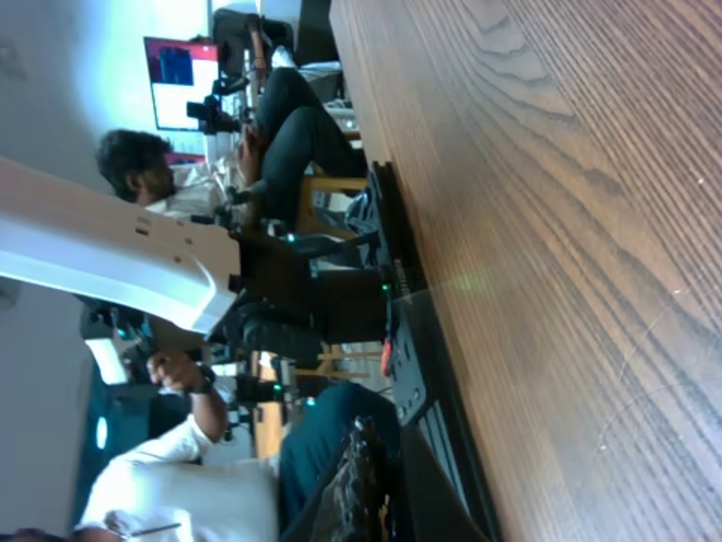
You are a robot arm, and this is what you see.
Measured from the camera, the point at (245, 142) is 178.9 centimetres away.
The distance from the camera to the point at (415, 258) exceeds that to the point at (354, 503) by 36.5 centimetres.
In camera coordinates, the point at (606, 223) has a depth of 21.2 centimetres.
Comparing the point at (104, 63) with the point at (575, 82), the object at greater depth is the point at (104, 63).
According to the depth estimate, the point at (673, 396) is 17.9 centimetres from the camera.
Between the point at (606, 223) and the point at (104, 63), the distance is 386.5 centimetres.
